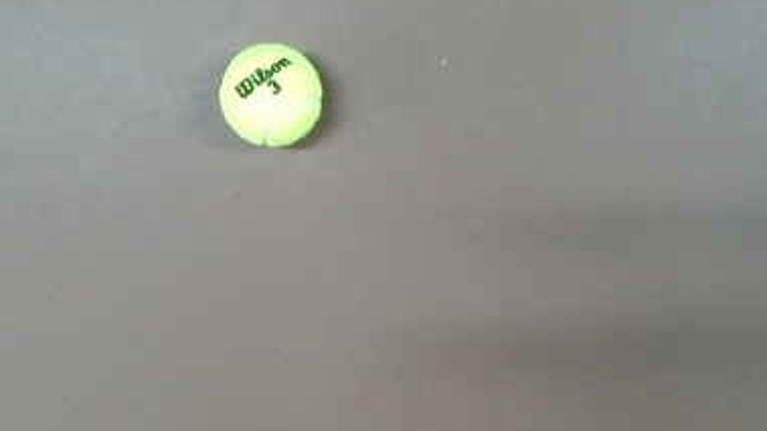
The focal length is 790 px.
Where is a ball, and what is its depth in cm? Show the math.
Location: (270, 90)
Edges: (270, 43), (270, 146)
Size in the image = 146 - 43 = 103 px
True size: about 6.7 cm
Distance from the camera = focal length * true size / size in the image = 790 * 6.7 / 103 = 51.4 cm
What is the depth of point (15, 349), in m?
0.609
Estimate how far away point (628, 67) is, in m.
0.557
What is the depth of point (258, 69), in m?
0.505
